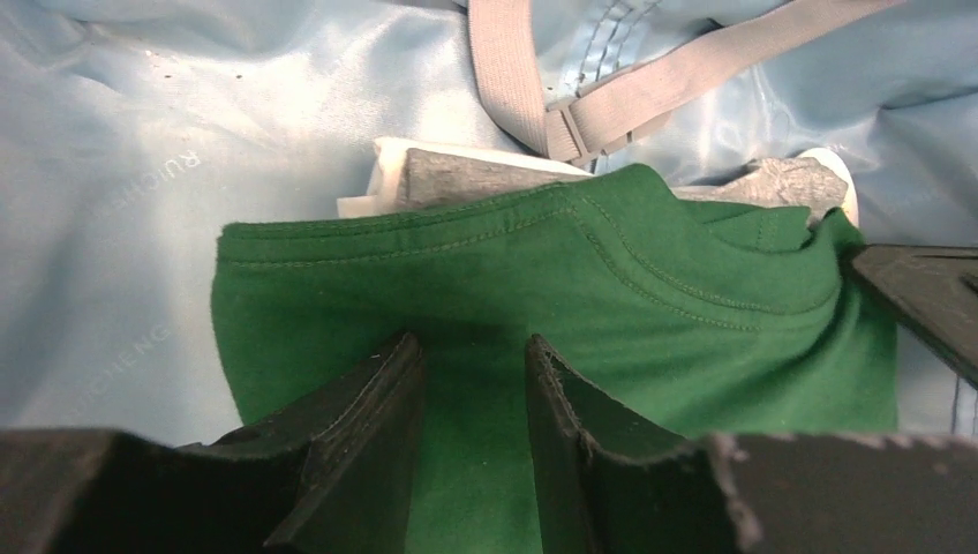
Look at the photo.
- Straight-line distance, gripper fingertips to the green cloth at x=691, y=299? Answer in cm.
= 7.5
- How much does the wrist need to advance for the fingertips to be even with the grey strap at x=592, y=124? Answer in cm.
= 11.2
- What lateral offset separates the grey strap at x=592, y=124 from the gripper's fingertips? Answer in cm. Count right as positive.
= +5.0
- tcp to the grey garment at x=446, y=179 along the approach axis, how far
Answer in cm.
= 4.2
